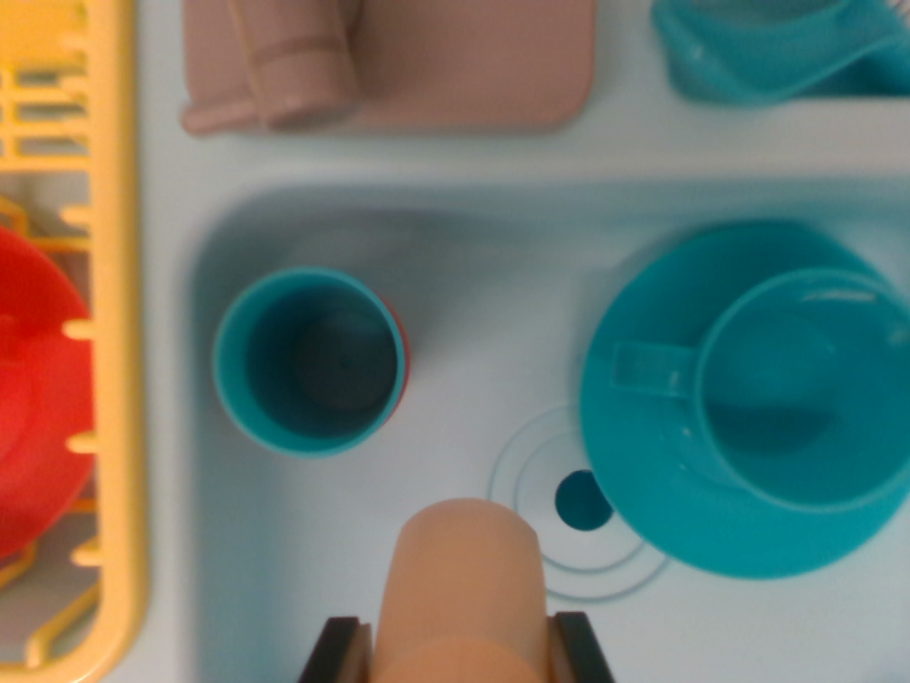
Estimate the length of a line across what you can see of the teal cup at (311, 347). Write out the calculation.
True span ≈ 4.1 cm
Opposite edges: (311, 269), (311, 456)
Apparent span = 456 − 269 = 187 px
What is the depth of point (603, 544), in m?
0.259
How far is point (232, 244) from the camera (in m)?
0.208
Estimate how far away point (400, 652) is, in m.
0.133
